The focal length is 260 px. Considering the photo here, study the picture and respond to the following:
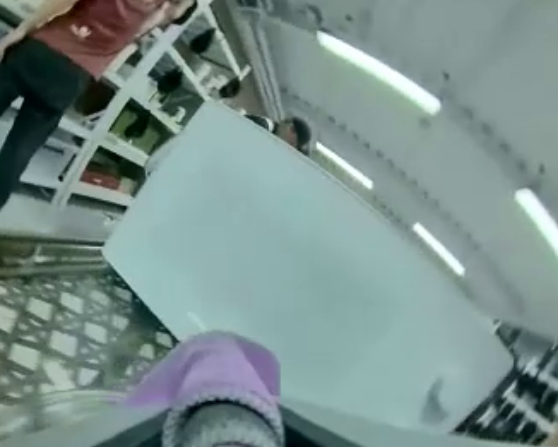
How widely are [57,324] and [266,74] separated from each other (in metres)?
4.031

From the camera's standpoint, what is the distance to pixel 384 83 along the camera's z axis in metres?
2.825

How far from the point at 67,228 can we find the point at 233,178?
66.82 inches

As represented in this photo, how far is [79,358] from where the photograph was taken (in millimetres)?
162

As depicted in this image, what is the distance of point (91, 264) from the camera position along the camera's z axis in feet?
0.929

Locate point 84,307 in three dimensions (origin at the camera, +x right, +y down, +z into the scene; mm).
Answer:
(-209, 86, 219)

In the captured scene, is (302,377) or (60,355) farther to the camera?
(302,377)

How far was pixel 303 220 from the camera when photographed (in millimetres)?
260

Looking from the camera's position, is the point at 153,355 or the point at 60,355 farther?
the point at 153,355

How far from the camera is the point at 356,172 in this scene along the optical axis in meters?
4.444

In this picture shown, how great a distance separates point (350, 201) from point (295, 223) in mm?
57

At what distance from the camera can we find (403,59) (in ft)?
7.528

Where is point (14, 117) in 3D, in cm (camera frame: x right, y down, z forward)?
(-137.7, -67.2, 94.5)

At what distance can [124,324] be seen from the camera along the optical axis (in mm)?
247

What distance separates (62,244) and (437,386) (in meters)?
0.464

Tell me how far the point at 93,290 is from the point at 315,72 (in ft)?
12.984

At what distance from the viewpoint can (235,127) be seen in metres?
0.283

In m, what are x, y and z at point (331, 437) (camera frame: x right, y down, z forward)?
(0.018, 0.062, 0.061)

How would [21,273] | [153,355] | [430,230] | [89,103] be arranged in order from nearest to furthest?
[21,273]
[153,355]
[89,103]
[430,230]

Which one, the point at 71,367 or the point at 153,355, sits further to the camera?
the point at 153,355

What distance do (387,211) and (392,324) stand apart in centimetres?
447.4

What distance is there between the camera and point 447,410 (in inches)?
7.86

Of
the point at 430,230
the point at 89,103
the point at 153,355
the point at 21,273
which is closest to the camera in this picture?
the point at 21,273
